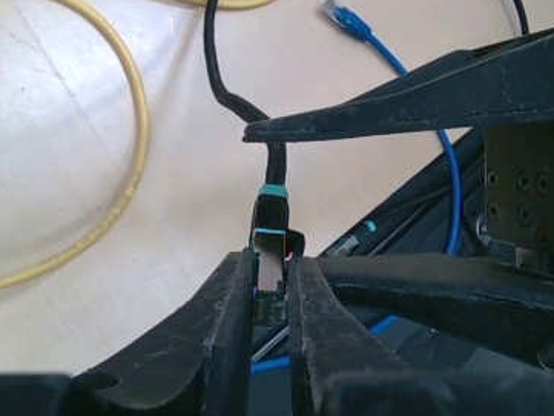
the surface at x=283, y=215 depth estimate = 15.6 cm
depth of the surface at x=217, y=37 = 40.0 cm
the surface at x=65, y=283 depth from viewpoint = 34.1 cm
